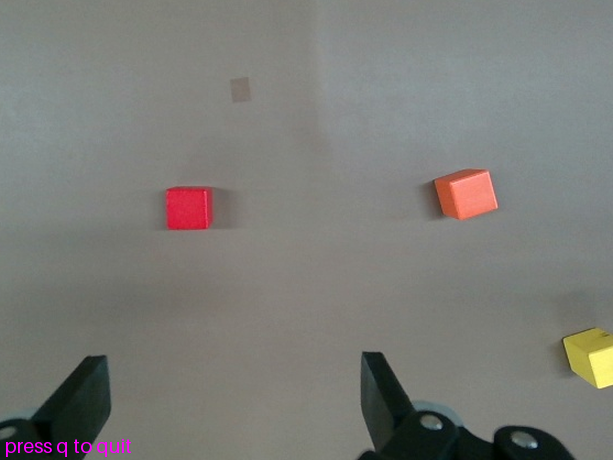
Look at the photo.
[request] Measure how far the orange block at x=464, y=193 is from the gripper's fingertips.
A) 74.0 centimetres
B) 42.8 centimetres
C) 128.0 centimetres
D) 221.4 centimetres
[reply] B
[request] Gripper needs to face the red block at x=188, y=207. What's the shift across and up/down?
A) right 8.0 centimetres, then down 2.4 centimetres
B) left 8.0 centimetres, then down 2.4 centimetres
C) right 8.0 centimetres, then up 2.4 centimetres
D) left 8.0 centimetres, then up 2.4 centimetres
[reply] D
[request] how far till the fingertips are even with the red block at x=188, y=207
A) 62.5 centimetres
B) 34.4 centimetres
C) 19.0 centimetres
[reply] B
